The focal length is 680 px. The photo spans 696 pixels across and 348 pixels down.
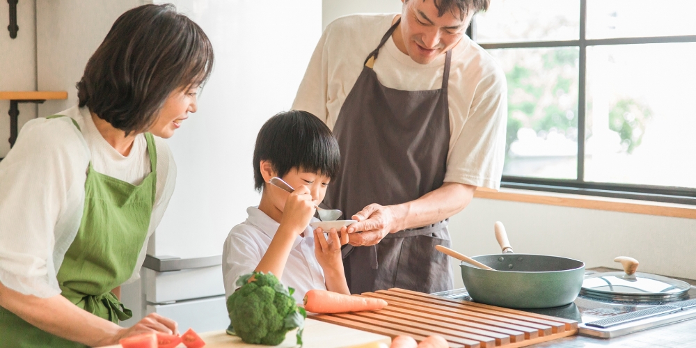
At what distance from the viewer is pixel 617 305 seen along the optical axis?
1.42 meters

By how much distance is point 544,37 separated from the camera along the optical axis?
3037mm

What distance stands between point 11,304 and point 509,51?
2.57 m

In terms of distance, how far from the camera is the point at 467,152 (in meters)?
1.74

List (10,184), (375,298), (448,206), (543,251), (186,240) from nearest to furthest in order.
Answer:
(10,184), (375,298), (448,206), (186,240), (543,251)

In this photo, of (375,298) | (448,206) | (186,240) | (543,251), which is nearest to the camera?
(375,298)

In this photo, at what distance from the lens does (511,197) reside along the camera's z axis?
9.57ft

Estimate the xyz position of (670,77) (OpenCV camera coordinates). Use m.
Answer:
(1.24, -0.37, 2.63)

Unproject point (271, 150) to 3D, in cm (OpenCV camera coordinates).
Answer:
(-18, -5, 160)

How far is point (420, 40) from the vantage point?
1621mm

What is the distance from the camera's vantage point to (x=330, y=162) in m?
1.60

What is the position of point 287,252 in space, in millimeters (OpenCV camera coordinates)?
(-122, 157, 1369)

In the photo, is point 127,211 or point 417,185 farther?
point 417,185

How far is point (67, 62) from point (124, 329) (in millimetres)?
1851

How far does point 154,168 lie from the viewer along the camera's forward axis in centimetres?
140

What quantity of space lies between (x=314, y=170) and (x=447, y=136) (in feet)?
1.31

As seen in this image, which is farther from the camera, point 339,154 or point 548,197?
point 548,197

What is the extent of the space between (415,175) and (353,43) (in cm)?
40

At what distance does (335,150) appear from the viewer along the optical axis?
161 centimetres

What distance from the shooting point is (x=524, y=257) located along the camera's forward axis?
59.6 inches

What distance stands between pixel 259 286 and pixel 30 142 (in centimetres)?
48

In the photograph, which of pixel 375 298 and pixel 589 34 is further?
pixel 589 34

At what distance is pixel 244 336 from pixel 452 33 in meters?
0.88
